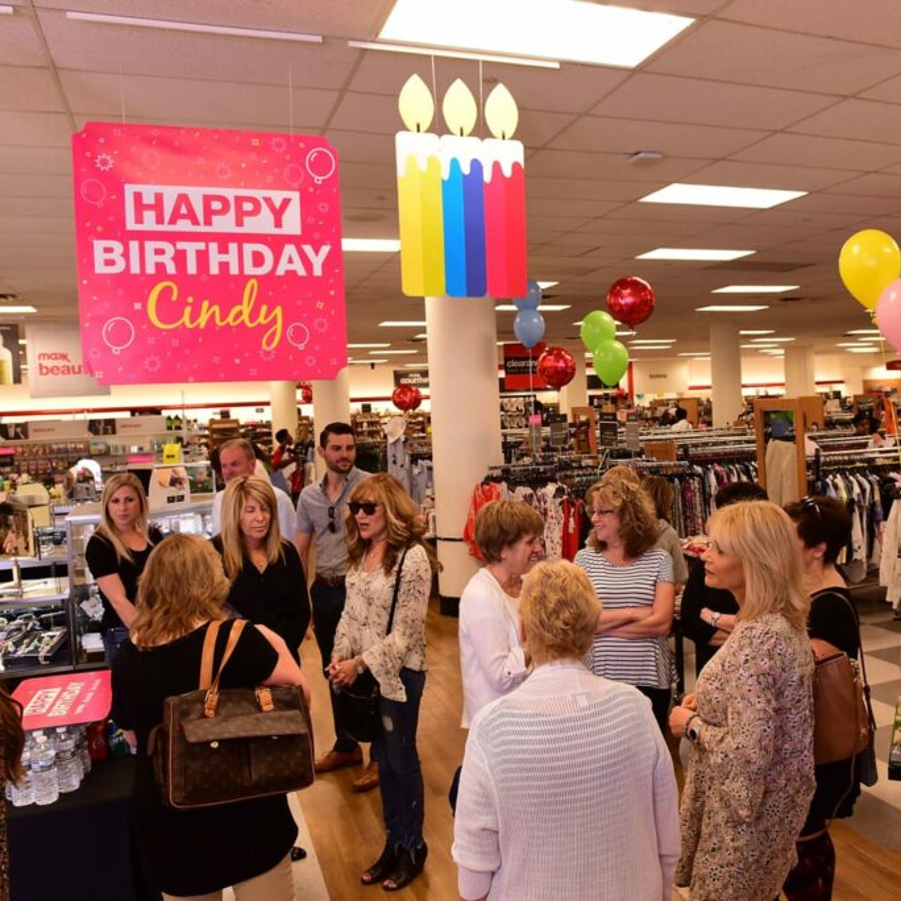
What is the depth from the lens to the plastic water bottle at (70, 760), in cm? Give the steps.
Edge pixels: (68, 726), (74, 791)
True size parallel to the image plane ≈ 19.7 cm
Size in pixels = sqrt((74 - 68)^2 + (791 - 726)^2) = 65 px
Focal length ≈ 890 px
Distance = focal length * true size / size in pixels = 890 * 19.7 / 65 = 269.7 cm
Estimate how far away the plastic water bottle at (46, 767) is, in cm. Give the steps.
Edge pixels: (42, 730), (46, 804)
True size parallel to the image plane ≈ 22.0 cm
Size in pixels = sqrt((46 - 42)^2 + (804 - 730)^2) = 74 px
Distance = focal length * true size / size in pixels = 890 * 22.0 / 74 = 264.6 cm
